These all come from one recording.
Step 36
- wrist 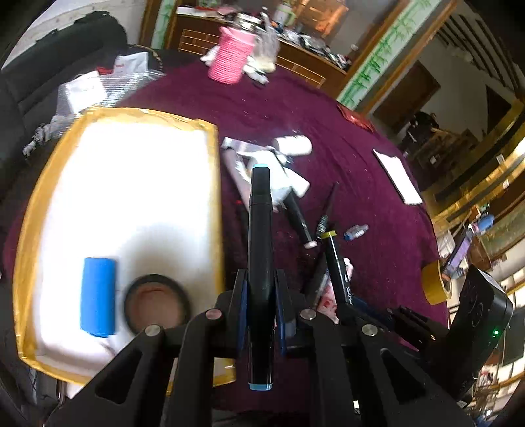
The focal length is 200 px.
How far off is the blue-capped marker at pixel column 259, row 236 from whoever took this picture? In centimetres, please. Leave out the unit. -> 12.8
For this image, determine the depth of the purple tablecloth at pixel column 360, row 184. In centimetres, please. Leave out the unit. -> 39.7
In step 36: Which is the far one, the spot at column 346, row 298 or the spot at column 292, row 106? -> spot at column 292, row 106
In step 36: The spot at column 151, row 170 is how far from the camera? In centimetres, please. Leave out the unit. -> 21.2
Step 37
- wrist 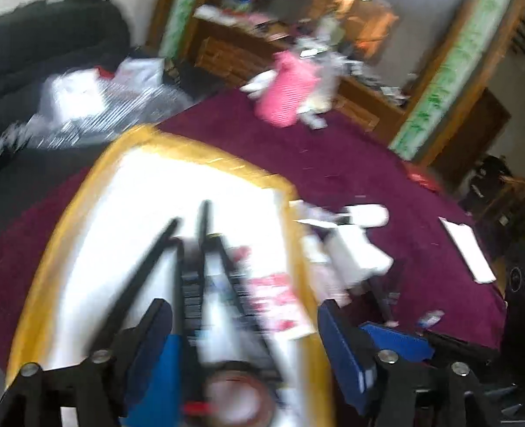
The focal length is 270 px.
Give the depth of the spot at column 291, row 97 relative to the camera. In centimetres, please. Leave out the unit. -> 46.9
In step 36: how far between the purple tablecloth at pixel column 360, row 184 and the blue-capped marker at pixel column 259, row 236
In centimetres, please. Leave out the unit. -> 35.9
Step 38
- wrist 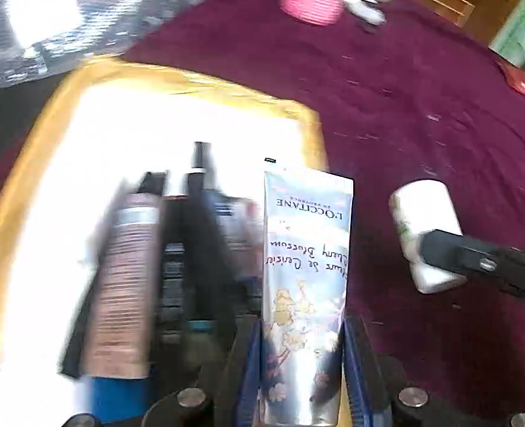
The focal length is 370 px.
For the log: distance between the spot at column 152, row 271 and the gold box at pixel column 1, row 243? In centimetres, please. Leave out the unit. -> 8.6
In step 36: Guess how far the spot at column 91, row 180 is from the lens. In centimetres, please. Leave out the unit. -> 16.9
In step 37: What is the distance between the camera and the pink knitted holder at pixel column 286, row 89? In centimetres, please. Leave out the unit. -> 45.8
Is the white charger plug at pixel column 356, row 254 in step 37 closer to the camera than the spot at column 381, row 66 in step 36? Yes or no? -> yes
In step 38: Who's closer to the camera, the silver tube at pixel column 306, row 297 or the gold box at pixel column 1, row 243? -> silver tube
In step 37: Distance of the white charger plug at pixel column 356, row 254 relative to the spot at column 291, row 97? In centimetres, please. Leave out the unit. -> 33.2
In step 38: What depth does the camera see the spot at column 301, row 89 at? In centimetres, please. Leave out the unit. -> 37.0
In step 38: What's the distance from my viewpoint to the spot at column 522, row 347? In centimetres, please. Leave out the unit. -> 25.5
